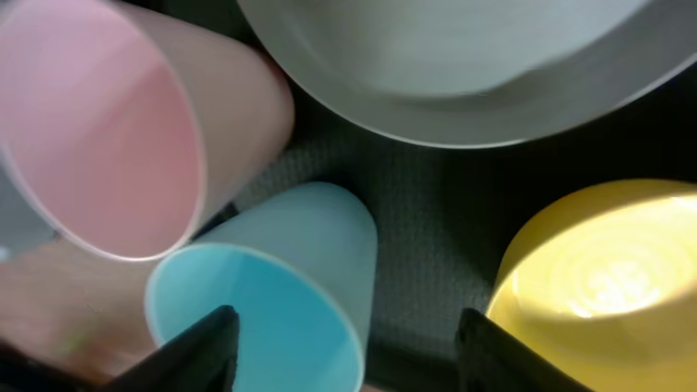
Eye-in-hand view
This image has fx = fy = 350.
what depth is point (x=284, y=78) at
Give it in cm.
16.4 cm or so.
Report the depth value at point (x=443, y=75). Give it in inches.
5.9 in, roughly.
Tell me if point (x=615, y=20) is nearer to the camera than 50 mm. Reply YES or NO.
NO
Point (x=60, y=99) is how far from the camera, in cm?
Close to 11.5 cm.
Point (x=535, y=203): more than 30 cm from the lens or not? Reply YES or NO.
NO
